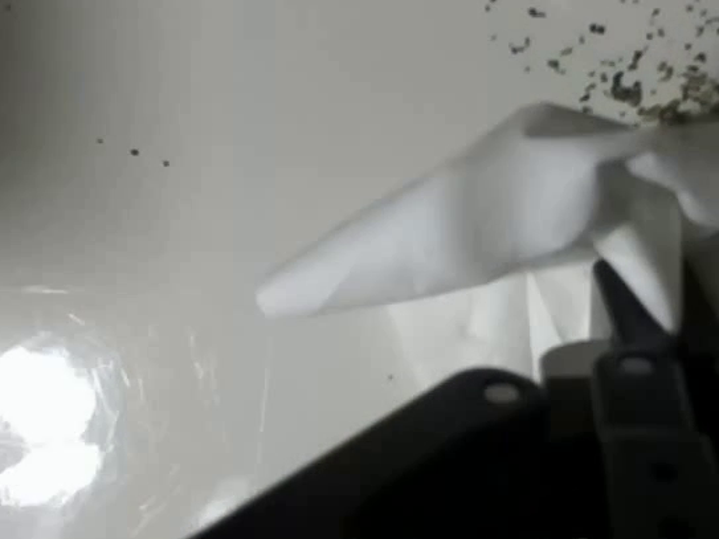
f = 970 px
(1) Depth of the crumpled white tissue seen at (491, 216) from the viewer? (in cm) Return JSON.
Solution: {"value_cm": 15.1}
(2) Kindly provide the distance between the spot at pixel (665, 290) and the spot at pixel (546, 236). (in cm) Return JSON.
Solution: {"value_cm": 2.0}
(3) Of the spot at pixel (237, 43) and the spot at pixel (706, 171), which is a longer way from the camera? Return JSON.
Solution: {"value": "spot at pixel (237, 43)"}
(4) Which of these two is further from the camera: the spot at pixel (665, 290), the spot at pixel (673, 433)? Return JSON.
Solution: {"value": "spot at pixel (665, 290)"}
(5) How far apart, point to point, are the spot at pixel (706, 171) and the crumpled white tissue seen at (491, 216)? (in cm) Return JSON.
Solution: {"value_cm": 3.4}
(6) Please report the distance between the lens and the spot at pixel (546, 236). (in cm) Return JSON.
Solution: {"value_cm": 14.8}
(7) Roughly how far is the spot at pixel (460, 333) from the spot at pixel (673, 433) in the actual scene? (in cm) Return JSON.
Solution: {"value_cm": 8.0}
